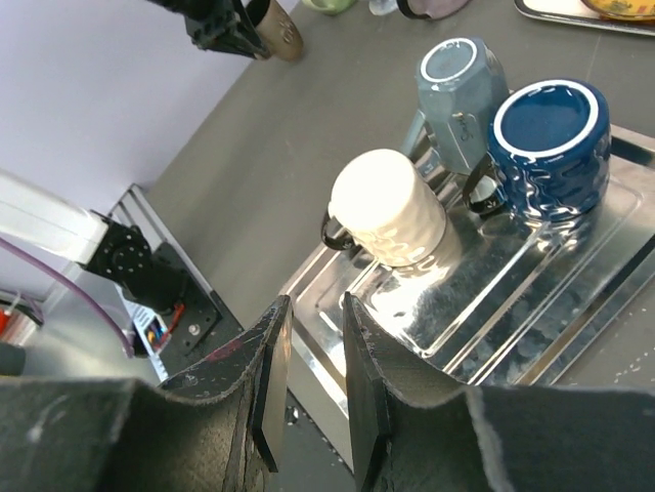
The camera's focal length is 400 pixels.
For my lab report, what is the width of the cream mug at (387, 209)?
11.5 centimeters
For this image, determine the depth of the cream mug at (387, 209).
33.8 centimeters
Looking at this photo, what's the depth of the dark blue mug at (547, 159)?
28.6 centimeters
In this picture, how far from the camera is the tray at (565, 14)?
41.6 centimeters
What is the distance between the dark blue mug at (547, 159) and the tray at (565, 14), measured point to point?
24.2 centimeters
